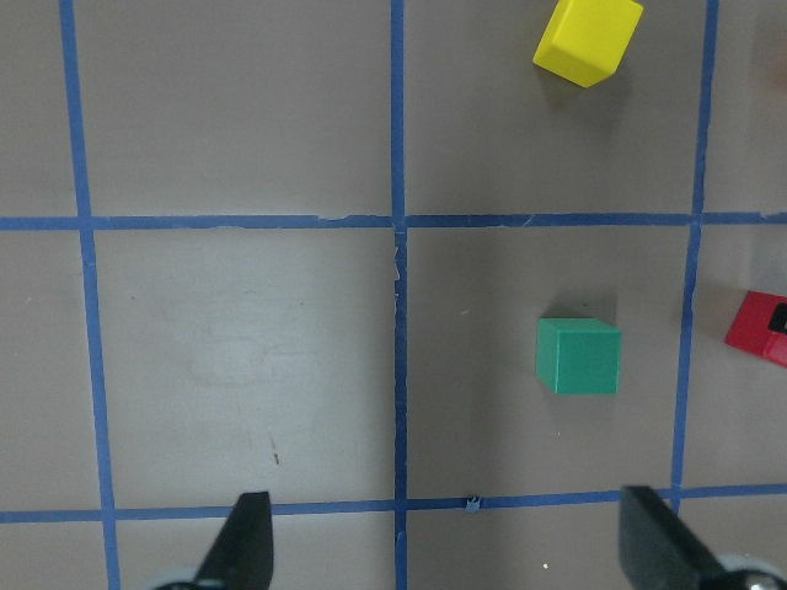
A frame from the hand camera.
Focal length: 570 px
- To reach the yellow cube located at (588, 33), how far do I go left or right, up or down, forward or back?
- right 4.6in, then up 8.3in, then forward 10.0in
- Is the green cube located at (578, 355) within a radius of 6in around the gripper fingertips?
- no
- Please find the distance between the red block and the gripper's fingertips.
- about 15.6in
